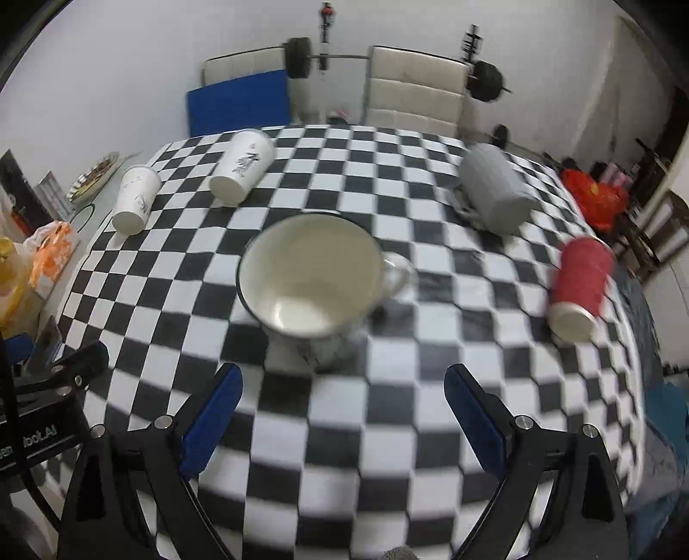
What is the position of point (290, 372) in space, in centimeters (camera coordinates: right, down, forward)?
(-4.1, 6.2, 19.6)

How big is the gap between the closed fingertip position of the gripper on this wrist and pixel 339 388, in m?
0.072

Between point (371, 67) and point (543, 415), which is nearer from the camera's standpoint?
point (543, 415)

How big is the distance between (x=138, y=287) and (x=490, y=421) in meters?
0.320

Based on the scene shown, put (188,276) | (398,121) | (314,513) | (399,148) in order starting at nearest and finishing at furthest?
(314,513), (188,276), (399,148), (398,121)

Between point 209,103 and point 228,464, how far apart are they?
4.140 feet

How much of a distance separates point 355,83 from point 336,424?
2.261m

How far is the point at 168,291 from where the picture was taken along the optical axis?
0.228 meters

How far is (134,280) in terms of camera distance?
23.3cm

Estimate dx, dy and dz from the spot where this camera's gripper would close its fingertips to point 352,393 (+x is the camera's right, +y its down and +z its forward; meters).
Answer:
(0.006, 0.039, 0.061)

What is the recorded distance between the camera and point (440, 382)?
195 mm

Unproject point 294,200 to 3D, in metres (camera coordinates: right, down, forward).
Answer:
(-0.057, -0.108, 0.296)

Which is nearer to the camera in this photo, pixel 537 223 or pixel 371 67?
pixel 537 223

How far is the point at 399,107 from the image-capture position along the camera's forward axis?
0.898 m

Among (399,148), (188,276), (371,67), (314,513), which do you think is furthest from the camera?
(371,67)

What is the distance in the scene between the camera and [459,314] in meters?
0.226

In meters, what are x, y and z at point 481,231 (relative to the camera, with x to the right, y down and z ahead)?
(0.167, -0.074, 0.286)

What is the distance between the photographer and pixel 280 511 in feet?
0.455

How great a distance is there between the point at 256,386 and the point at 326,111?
227.2 cm

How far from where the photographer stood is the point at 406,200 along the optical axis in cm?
30.3

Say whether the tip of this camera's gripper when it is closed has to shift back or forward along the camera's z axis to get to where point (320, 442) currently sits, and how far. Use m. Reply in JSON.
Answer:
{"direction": "forward", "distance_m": 0.040}

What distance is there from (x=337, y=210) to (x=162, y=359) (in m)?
0.237

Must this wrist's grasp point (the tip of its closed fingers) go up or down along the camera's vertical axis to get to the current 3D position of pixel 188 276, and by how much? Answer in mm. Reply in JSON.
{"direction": "up", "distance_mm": 52}

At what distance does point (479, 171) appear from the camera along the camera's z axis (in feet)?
0.912

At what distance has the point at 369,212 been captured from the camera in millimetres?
289

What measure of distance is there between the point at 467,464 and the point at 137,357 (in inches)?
11.88

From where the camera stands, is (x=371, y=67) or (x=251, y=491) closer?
(x=251, y=491)
